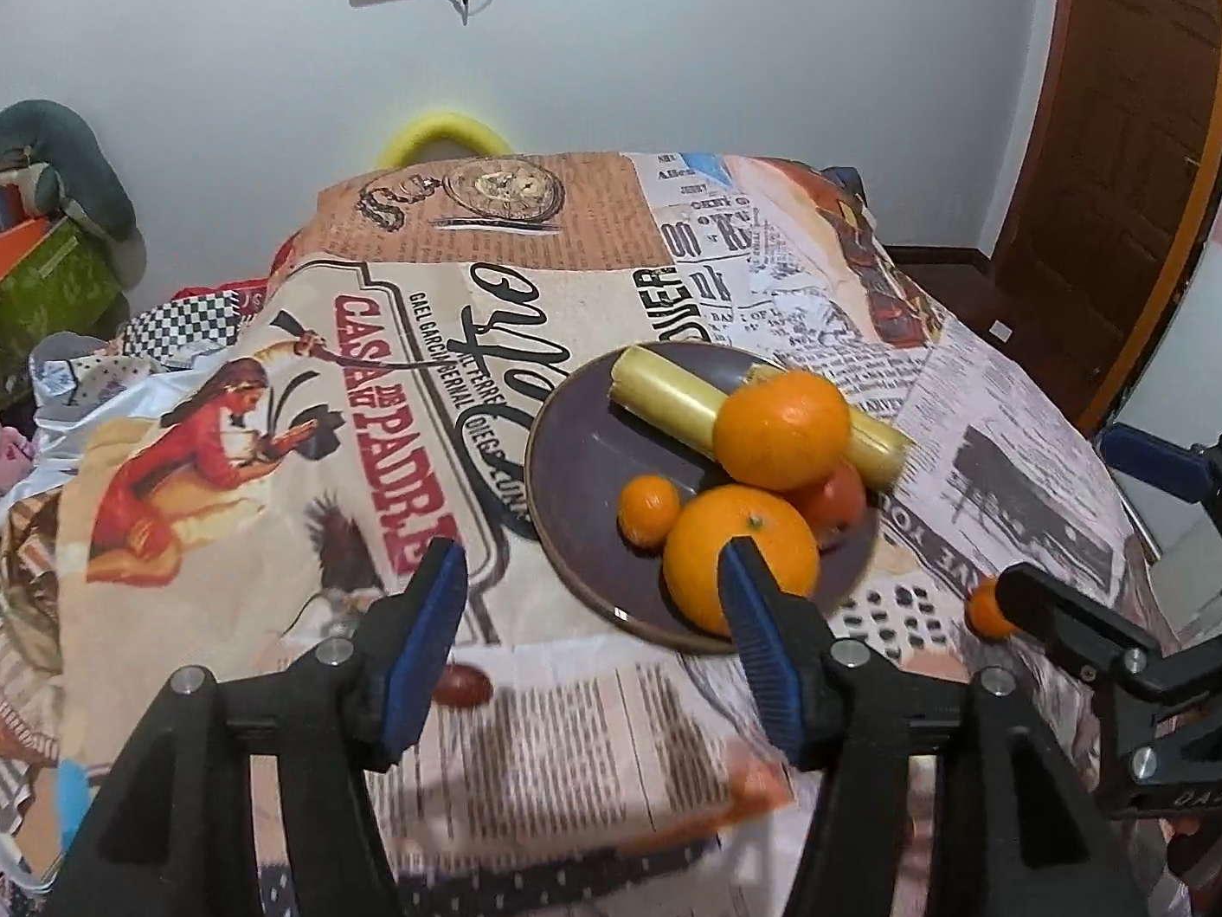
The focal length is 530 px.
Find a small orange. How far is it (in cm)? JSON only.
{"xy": [783, 429], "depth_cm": 20.9}
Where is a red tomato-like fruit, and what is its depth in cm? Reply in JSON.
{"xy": [832, 504], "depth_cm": 23.4}
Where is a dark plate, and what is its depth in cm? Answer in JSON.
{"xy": [586, 449], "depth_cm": 28.8}
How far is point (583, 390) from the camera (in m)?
0.307
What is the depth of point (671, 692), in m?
0.206
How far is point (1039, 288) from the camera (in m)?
1.506
